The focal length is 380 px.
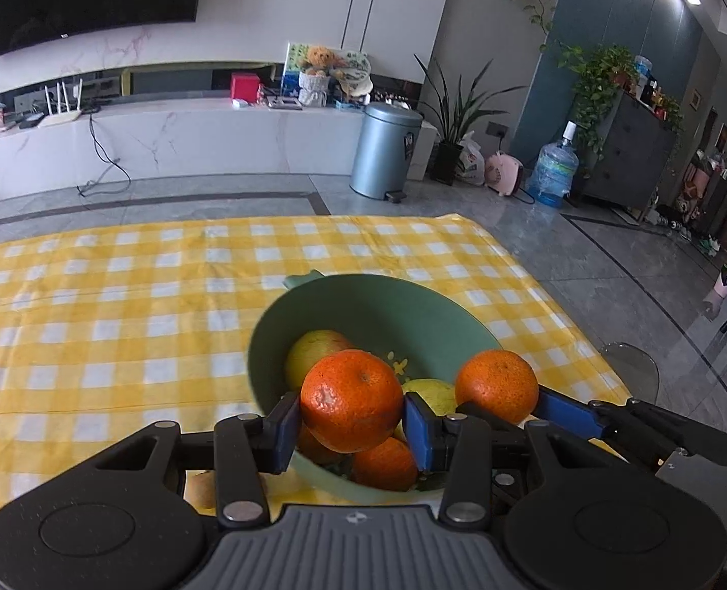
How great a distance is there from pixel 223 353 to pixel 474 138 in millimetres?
2284

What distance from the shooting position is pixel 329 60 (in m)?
1.545

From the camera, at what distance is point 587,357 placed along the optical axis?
17.19 inches

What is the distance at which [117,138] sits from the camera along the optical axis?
1.248 m

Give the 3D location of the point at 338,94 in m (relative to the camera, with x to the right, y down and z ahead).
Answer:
(-0.117, -0.982, 1.665)

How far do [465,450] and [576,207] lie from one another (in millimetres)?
2903

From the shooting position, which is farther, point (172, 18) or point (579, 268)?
point (579, 268)

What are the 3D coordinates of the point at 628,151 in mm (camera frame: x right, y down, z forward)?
(2016, -1114, 2217)

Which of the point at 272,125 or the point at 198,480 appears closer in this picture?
the point at 198,480

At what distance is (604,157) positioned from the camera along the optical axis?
2.175m

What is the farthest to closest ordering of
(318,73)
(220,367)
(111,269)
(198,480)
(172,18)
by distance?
(318,73) > (172,18) > (111,269) > (220,367) > (198,480)

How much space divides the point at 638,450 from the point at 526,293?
0.406 m

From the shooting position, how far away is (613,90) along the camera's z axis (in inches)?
73.68

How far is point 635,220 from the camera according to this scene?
9.261 feet

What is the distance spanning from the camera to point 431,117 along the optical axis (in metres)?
1.972

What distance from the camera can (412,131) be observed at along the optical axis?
1.481m

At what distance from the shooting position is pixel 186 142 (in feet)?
4.585

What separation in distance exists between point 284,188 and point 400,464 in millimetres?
1483

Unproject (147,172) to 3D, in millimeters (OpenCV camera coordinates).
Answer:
(-933, -543, 1400)

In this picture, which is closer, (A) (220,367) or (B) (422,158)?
(A) (220,367)

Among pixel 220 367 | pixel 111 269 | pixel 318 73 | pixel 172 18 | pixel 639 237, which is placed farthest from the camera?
pixel 639 237

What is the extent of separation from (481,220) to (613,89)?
1539mm

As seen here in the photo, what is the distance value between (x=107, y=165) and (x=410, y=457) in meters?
1.684
